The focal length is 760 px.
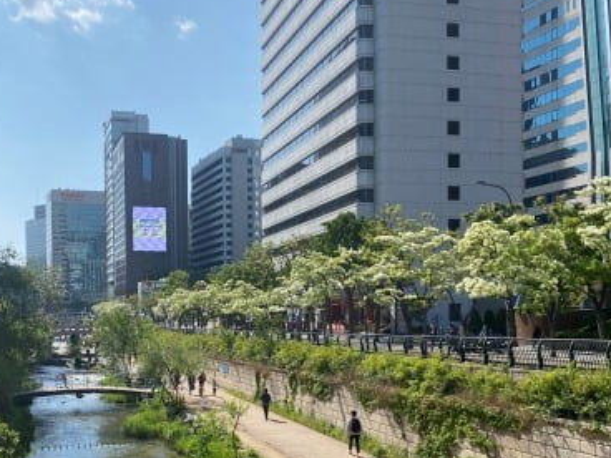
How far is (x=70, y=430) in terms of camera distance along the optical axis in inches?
2141

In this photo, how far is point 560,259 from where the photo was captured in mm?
32871

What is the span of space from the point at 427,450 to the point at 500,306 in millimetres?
51224

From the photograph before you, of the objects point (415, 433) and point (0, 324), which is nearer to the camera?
point (415, 433)

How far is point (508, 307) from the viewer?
1510 inches

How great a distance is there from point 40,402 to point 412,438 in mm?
50652

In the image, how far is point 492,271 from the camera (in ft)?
112

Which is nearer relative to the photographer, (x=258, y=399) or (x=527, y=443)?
(x=527, y=443)

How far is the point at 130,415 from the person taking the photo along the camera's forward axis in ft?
186

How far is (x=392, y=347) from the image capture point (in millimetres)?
44268

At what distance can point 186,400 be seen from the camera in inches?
2413

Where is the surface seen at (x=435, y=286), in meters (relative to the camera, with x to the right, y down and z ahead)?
(7.65, 3.41, 46.08)

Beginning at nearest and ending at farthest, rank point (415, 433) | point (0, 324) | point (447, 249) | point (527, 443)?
point (527, 443), point (415, 433), point (447, 249), point (0, 324)

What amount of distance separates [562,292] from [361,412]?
1171 centimetres

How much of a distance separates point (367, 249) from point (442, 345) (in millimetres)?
18769

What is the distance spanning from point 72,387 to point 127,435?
2834cm

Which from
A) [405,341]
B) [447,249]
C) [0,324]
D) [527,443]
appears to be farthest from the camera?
[0,324]

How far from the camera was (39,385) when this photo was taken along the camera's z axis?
74856mm

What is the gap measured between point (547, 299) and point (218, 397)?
36.6 meters

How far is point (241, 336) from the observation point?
223ft

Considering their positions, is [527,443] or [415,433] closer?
[527,443]

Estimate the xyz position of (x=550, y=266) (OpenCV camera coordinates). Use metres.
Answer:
(9.88, 1.54, 32.11)

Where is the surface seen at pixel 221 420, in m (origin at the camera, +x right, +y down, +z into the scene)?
(-4.49, 10.27, 40.39)
